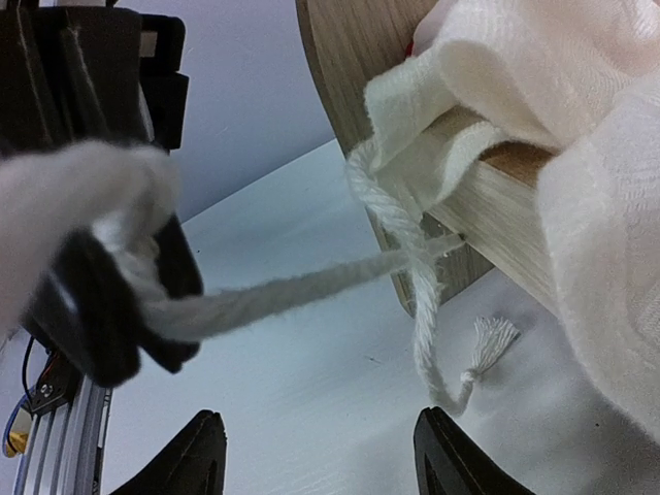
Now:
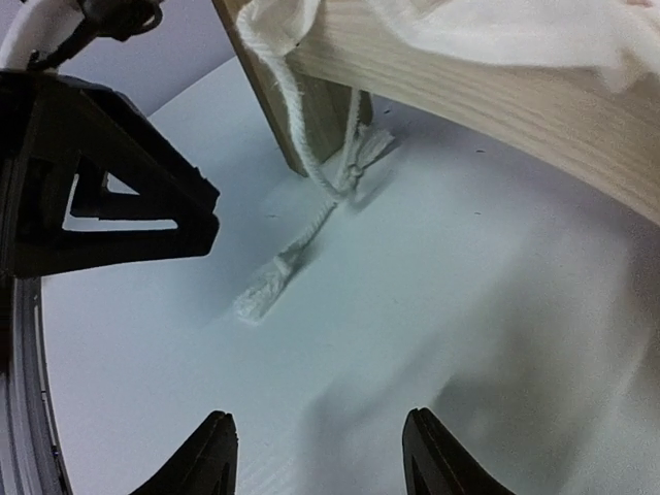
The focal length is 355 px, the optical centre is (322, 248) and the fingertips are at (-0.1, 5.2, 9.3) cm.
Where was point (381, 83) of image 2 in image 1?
[531, 282]
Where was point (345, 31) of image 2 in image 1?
[500, 212]
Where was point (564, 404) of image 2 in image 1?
out of view
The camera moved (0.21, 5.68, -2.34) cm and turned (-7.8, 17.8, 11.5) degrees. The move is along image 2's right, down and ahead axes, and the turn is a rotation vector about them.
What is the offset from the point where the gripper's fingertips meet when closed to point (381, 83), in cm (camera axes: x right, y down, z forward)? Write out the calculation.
Same point in image 1: (531, 282)
Lens distortion: too large to triangulate
Depth by eye ≈ 13.4 cm
Right of the camera ≈ 2.4 cm
Down from the camera ≈ -6.8 cm
Offset = (right, down, depth) - fingertips = (2.4, -6.8, 13.4) - (-0.1, 5.2, 9.3) = (2.5, -12.0, 4.1) cm
Between the fingers? no
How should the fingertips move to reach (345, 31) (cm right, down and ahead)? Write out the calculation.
Same point in image 1: (500, 212)
Lens distortion: too large to triangulate
Depth by eye ≈ 11.9 cm
Right of the camera ≈ 0.9 cm
Down from the camera ≈ -8.3 cm
Offset = (right, down, depth) - fingertips = (0.9, -8.3, 11.9) - (-0.1, 5.2, 9.3) = (1.0, -13.5, 2.6) cm
Between the fingers? no
